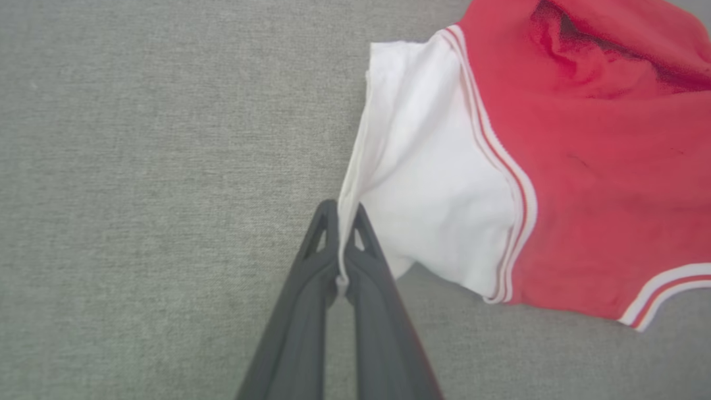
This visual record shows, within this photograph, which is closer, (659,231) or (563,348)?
(563,348)

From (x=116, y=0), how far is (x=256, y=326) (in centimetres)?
24.0

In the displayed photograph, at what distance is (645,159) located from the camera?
21.2 cm

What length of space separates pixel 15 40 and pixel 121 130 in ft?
0.364

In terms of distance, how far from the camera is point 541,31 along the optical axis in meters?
0.237

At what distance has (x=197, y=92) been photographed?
188 millimetres

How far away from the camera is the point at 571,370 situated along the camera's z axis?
0.174 meters

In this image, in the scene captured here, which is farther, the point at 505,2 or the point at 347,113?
the point at 505,2

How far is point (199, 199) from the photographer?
16.8cm

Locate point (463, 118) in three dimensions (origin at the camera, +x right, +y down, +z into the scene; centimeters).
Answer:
(6.6, -4.9, 19.4)

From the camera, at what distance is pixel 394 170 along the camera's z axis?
0.555ft

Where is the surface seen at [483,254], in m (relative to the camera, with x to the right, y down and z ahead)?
(0.068, 0.029, 0.174)

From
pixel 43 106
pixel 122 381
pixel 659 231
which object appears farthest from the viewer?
pixel 659 231

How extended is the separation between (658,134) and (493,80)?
12.5 centimetres

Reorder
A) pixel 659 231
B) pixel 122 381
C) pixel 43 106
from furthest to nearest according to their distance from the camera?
pixel 659 231, pixel 43 106, pixel 122 381

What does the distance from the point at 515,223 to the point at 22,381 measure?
0.249m

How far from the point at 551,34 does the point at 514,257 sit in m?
0.177

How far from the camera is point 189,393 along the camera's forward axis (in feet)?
0.474

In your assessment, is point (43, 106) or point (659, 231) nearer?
point (43, 106)

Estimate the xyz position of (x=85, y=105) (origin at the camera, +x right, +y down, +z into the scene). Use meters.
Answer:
(-0.156, -0.054, 0.176)

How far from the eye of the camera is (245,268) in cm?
16.1

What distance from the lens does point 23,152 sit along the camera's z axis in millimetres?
163

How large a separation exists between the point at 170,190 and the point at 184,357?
0.269ft
